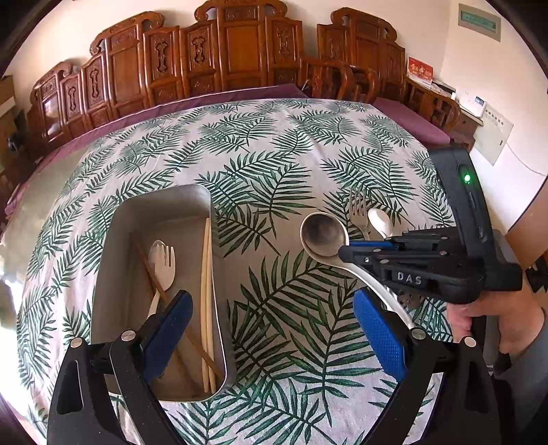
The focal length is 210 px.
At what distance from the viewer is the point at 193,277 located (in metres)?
0.207

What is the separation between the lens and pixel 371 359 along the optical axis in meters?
0.159

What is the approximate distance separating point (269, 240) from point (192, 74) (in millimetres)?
1179

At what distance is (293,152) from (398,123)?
74.3 cm

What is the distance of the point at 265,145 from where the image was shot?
36.6 cm

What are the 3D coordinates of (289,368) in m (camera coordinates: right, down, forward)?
(0.014, 0.119, 0.158)

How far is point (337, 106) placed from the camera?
540 millimetres

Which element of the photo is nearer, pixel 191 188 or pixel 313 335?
pixel 313 335

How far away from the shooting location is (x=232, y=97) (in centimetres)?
86.7

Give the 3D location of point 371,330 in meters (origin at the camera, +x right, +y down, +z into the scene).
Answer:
(0.048, 0.048, 0.089)

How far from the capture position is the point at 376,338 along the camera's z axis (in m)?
0.081

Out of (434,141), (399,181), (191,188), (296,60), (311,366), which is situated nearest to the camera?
(311,366)

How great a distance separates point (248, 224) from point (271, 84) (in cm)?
113.1

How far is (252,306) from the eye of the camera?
7.61 inches

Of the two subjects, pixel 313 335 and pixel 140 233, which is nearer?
pixel 313 335

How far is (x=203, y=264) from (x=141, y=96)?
1.258 m

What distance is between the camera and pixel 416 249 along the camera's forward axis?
18.0 cm

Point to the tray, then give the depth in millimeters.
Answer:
[113, 260], 173 millimeters
